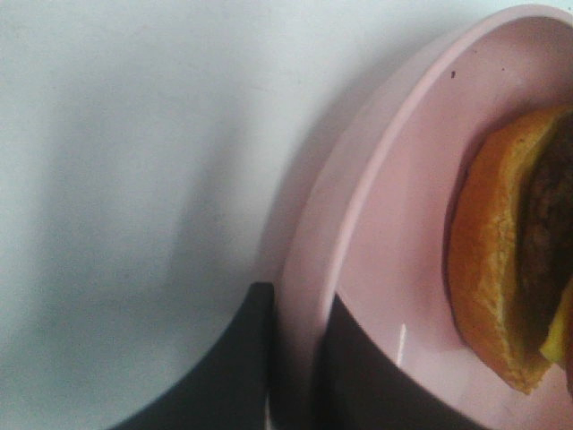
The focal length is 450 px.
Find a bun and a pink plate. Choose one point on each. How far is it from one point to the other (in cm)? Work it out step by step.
Bun: pixel (488, 304), depth ≈ 13.7 cm
Pink plate: pixel (372, 228), depth ≈ 13.5 cm
Difference across the image ≈ 4.2 cm
Depth difference = 13.7 − 13.5 = 0.2 cm
Total distance = √(difference across the image² + depth difference²) = √(4.2² + 0.2²) = 4.2 cm
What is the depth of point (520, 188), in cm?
14.2
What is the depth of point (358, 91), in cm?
14.4
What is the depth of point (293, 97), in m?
0.129
